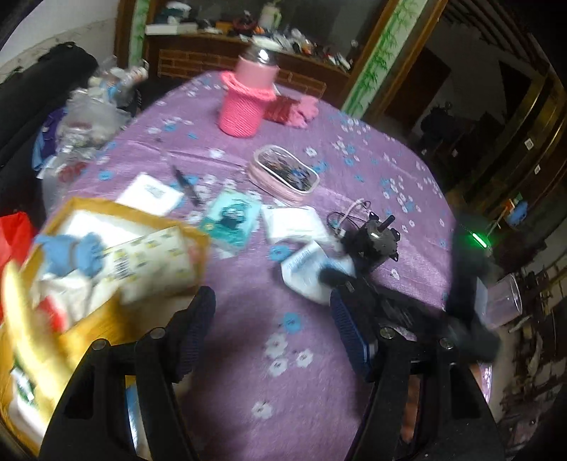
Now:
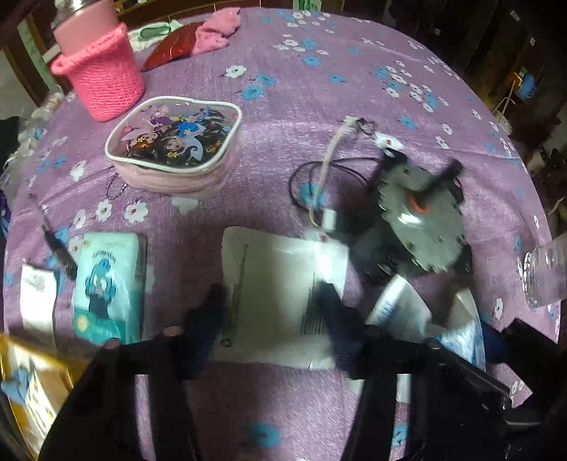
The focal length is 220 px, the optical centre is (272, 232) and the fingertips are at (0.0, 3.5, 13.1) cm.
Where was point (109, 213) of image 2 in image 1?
[234, 187]
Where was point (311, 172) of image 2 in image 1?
[338, 216]
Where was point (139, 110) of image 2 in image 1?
[270, 149]
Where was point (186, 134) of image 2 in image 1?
[294, 175]
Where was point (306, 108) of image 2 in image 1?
[340, 188]
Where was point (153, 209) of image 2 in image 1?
[263, 198]
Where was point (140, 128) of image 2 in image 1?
[272, 159]
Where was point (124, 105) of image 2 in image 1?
[245, 132]
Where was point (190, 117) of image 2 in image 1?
[297, 169]
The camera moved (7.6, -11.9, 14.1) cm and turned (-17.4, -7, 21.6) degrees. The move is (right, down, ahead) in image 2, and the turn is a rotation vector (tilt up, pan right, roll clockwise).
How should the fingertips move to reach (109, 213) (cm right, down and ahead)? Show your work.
Match in image 1: (234, 187)
Lens distortion: too large to triangulate
Depth by eye ≈ 14.1 cm
Right of the camera ≈ -13.2 cm
Down from the camera ≈ -1.6 cm
From the fingertips = (right, down, depth) - fingertips = (-13.2, -1.6, 14.1) - (0.0, 3.5, 13.1) = (-13.2, -5.1, 1.0) cm
Is that point where the fingertips would close? no
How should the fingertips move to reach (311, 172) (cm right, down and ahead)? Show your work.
Match in image 1: (338, 216)
Lens distortion: small
Corrected for the turn = (338, 216) rotated by (17.4, 7, -21.6) degrees = (350, 111)
Shift in y = 111 - 172 = -61 px
Pixels from centre = 111 - 232 = -121 px
Depth = (focal length · move down - pixels from centre · move ahead) / shift = (220 · (-11.9) - (-121) · 14.1) / (-61) = (-2618 - (-1706.1)) / (-61) = -911.9 / (-61) = 14.9 cm
Right of the camera ≈ 2.7 cm
Down from the camera ≈ -4.3 cm
From the fingertips = (right, down, depth) - fingertips = (2.7, -4.3, 14.9) - (0.0, 3.5, 13.1) = (2.7, -7.8, 1.8) cm
Is that point where the fingertips would close? no
